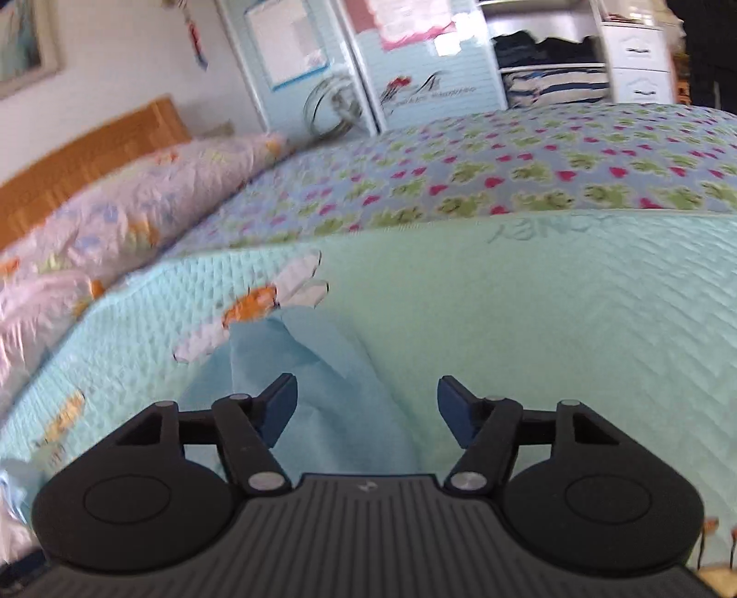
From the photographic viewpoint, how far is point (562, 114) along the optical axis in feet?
2.39

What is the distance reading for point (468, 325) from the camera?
0.769 ft

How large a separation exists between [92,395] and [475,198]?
56.0 centimetres

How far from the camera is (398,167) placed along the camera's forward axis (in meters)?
0.65

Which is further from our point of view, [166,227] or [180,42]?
[180,42]

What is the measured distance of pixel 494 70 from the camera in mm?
1437

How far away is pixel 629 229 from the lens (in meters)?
0.26

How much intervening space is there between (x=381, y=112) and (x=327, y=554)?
2.07 meters

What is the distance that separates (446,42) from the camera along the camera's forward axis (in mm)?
1412

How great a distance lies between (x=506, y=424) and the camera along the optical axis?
7.6cm

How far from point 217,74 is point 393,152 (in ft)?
5.41

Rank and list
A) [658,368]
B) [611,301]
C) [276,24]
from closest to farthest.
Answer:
[658,368] → [611,301] → [276,24]

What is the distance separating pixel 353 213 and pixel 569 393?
412 mm

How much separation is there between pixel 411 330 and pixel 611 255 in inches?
7.35

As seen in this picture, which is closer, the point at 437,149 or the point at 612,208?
the point at 612,208

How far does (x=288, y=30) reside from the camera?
1.56m

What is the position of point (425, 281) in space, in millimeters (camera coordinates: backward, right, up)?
(-292, 48, 12)

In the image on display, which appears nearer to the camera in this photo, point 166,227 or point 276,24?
point 166,227

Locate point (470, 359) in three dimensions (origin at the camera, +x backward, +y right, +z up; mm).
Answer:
(-209, 64, -40)

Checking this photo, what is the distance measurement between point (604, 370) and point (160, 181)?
1.00 meters

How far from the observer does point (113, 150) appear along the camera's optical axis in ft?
3.26

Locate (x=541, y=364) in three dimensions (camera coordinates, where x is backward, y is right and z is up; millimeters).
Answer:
(-185, 104, -41)

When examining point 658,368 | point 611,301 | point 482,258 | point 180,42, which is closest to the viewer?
point 658,368
